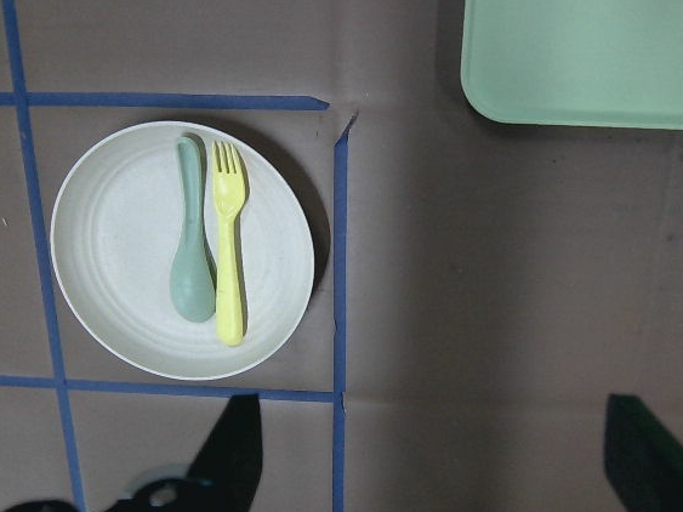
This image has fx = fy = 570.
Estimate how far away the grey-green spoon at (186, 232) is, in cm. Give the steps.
Actual size ≈ 14.7 cm
Edge pixels: (177, 140), (195, 321)
Size in the image = √((195 - 177)² + (321 - 140)²) = 182 px
Distance = focal length · actual size / size in the image = 570 · 14.7 / 182 = 46.0 cm
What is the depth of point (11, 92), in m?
0.424
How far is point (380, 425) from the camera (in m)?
0.487
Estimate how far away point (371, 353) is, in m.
0.469
